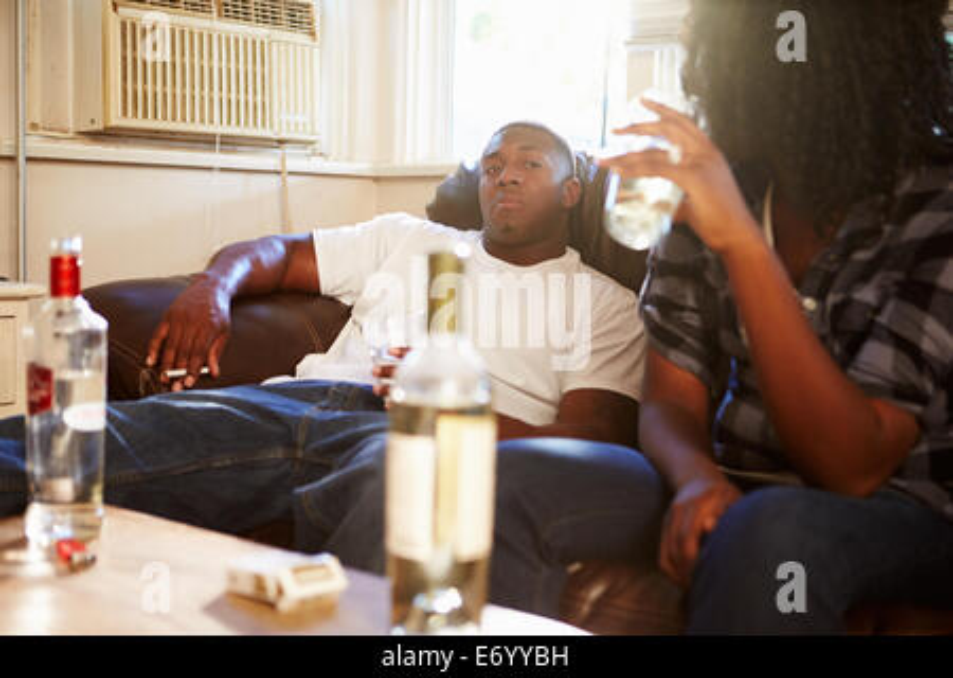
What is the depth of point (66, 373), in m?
1.052
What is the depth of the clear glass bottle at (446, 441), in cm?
71.9
